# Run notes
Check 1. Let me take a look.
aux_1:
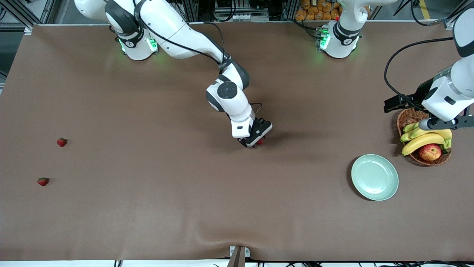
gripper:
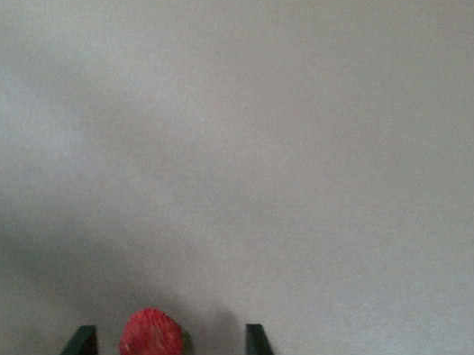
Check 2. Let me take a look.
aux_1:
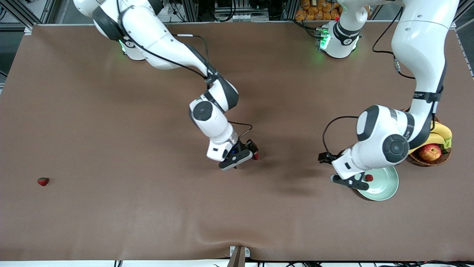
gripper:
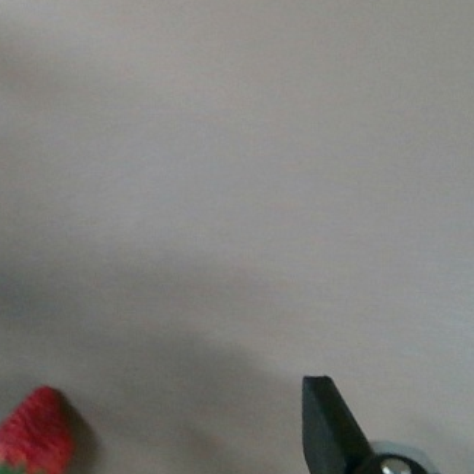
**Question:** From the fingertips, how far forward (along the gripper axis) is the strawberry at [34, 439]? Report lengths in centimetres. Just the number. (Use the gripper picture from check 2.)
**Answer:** 5.3

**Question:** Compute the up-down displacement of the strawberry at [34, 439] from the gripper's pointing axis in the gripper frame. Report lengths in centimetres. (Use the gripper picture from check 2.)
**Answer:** down 4.9

